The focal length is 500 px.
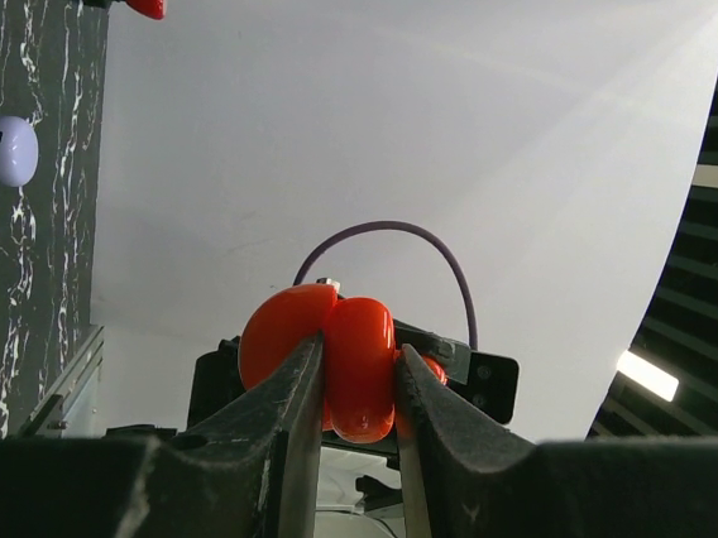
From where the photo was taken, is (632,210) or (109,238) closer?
(109,238)

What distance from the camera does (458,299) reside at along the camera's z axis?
2.766ft

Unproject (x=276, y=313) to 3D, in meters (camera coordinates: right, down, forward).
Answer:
(-0.025, 0.014, 0.151)

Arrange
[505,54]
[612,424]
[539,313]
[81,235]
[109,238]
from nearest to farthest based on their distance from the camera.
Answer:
[81,235] → [109,238] → [505,54] → [539,313] → [612,424]

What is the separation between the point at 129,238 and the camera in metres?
0.71

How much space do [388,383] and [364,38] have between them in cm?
67.9

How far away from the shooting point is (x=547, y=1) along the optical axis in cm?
74.6

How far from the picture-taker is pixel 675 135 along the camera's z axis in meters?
0.84

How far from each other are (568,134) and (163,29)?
62.1cm

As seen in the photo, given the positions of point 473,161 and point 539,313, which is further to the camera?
point 539,313

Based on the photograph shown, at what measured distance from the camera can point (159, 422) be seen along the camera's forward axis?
0.81 m

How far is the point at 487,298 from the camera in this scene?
2.799 feet

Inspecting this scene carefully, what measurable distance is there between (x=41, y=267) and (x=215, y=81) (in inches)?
13.67

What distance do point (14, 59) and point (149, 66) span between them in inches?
12.19

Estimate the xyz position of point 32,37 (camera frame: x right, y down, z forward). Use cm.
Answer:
(-25.9, -18.4, 39.6)

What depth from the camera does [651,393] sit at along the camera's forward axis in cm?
217.7

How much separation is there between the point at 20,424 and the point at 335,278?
45.3 cm

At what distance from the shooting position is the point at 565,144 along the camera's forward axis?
2.643 ft

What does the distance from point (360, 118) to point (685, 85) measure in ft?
1.83

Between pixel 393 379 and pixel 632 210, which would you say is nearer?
pixel 393 379

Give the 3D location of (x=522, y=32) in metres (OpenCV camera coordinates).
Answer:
(0.247, -0.358, 0.749)

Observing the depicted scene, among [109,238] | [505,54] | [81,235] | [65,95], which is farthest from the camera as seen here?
[505,54]

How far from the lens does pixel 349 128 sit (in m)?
0.74
